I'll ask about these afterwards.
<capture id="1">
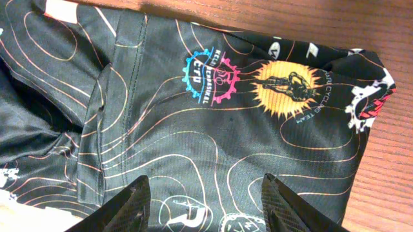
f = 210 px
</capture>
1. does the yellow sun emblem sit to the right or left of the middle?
right
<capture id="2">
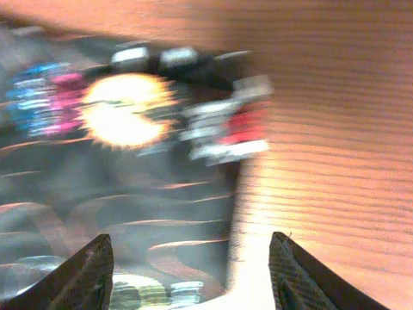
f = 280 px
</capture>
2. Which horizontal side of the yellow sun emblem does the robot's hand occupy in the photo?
right
